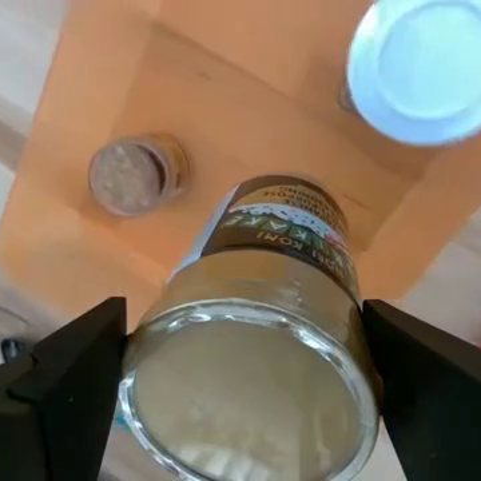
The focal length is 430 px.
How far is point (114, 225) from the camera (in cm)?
29.3
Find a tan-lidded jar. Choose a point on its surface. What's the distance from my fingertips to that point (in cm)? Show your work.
Where the fingertips would meet: at (246, 316), depth: about 10.9 cm
Tan-lidded jar: at (249, 396), depth: about 9.2 cm
Forward = object depth - fingertip depth = 9.2 - 10.9 = -1.7 cm
Right of the fingertips: about -0.1 cm
Down from the fingertips: about 1.4 cm
Distance = sqrt(forward^2 + right^2 + down^2) = sqrt((-1.7)^2 + (-0.1)^2 + 1.4^2) = 2.2 cm
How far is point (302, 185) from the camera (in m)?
0.142
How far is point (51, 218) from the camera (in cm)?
30.8
